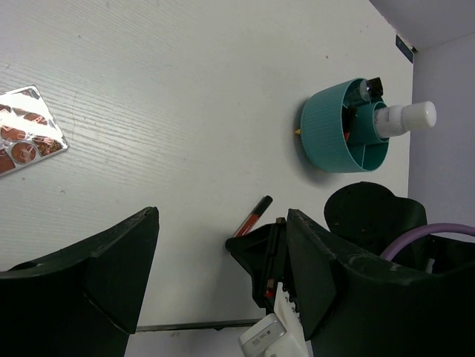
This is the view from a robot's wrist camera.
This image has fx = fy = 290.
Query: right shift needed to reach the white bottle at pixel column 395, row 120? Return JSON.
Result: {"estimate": true}
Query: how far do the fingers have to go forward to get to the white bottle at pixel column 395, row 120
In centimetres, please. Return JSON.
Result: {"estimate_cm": 24.1}
